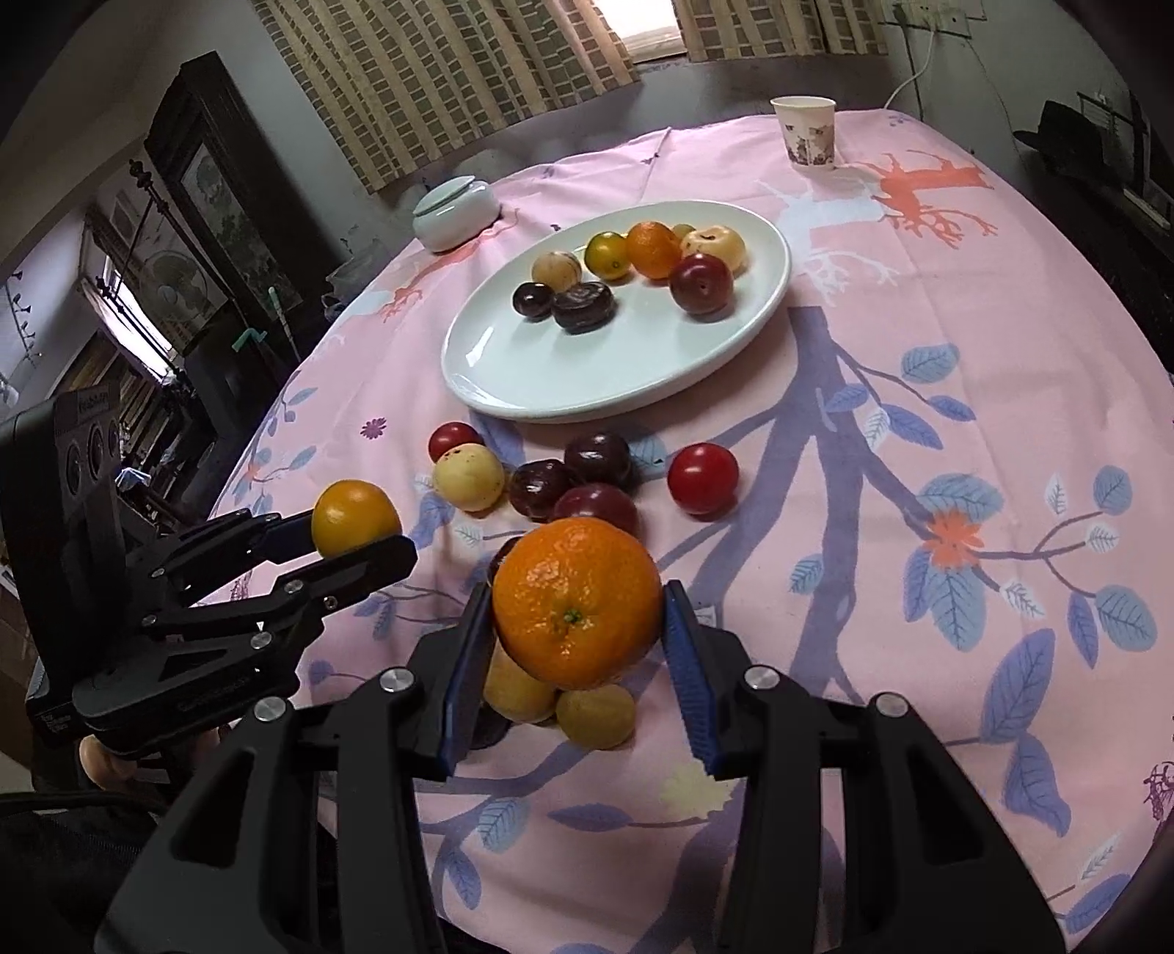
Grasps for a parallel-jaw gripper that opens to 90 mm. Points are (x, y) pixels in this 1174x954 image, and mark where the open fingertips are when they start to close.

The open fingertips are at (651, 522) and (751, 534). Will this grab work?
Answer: No

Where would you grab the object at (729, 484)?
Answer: [[661, 487], [758, 492]]

